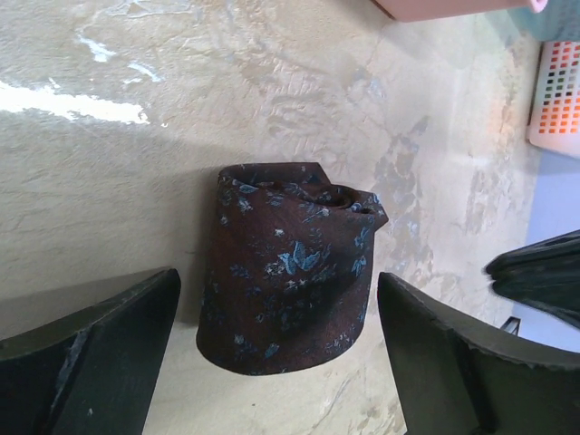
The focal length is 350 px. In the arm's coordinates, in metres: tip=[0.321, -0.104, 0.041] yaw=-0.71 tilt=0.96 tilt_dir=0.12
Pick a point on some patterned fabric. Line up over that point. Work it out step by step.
Patterned fabric: pixel (288, 271)
Spot straight below the gripper: (276, 278)
Gap right in the image ≈ -0.010 m, ignoring height (the point only appears right of the landing spot because of the viewpoint)
Gap up in the image ≈ 0.010 m
Image right, in the arm's axes = (cos(yaw), sin(yaw)) = (cos(-0.71), sin(-0.71)) = (0.758, -0.652)
Image up, in the arm's axes = (-sin(yaw), cos(yaw)) = (0.652, 0.758)
Move = gap right · image right + gap up · image up = -0.010 · (0.758, -0.652) + 0.010 · (0.652, 0.758) = (-0.001, 0.014) m
Goal = tip + move = (0.321, -0.104) + (-0.001, 0.014) = (0.320, -0.090) m
Length of the move = √((-0.001)² + 0.014²) = 0.014 m
Lined up to begin with (within 0.02 m)? 0.014 < 0.02, so yes
